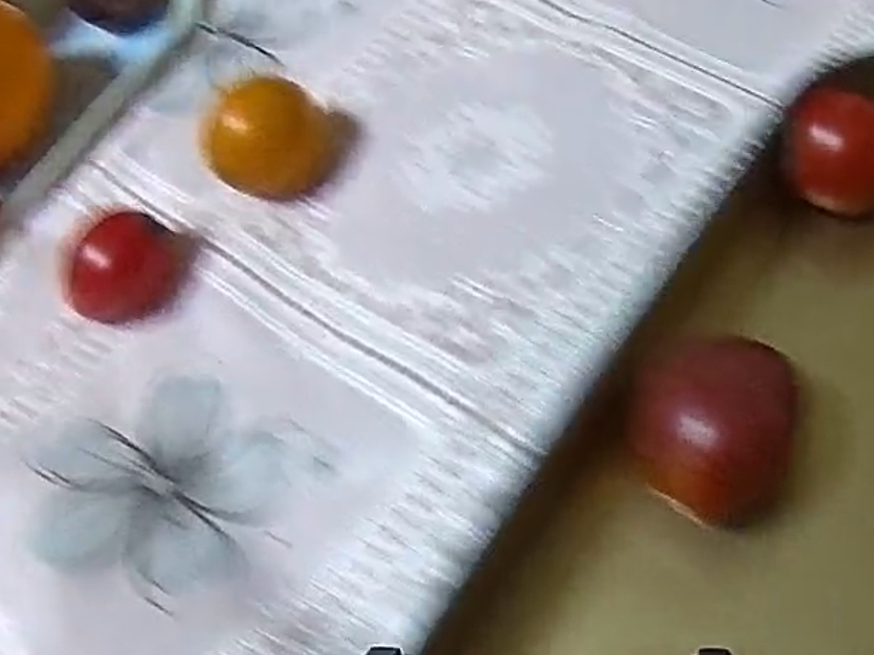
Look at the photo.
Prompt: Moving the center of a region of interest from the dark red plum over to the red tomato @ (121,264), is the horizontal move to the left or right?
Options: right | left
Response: left

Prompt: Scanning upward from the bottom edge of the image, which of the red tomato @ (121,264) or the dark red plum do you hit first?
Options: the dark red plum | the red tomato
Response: the dark red plum

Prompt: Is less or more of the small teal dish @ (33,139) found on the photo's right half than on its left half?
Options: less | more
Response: less

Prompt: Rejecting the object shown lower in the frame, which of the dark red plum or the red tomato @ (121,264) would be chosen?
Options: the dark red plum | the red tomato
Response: the red tomato

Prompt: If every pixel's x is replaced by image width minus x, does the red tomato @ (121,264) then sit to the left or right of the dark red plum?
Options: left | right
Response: right

